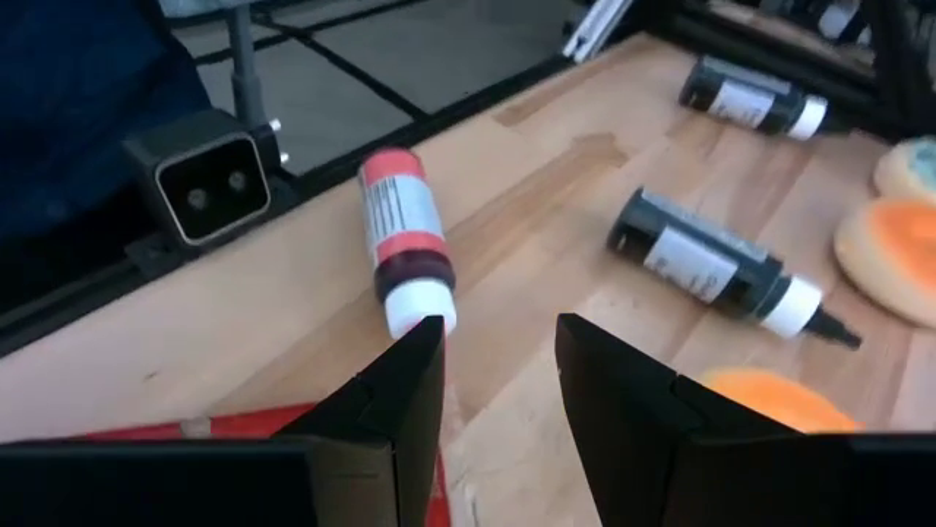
tool tip to the small dark-capped bottle at [414, 273] - 87mm
fingertip plane to the small dark bottle at [677, 243] - 118mm
lateral correction for the small dark bottle at [677, 243] - 89mm to the right
